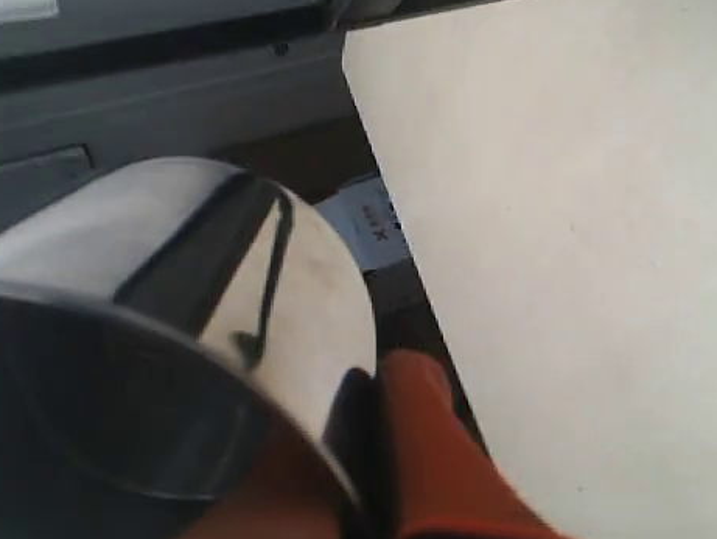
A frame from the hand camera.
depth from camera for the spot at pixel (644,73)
about 0.403m

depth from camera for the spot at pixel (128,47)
about 0.272m

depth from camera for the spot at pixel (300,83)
about 1.887m

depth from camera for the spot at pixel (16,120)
about 1.713m

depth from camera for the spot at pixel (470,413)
about 0.944m

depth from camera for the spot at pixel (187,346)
about 0.083m

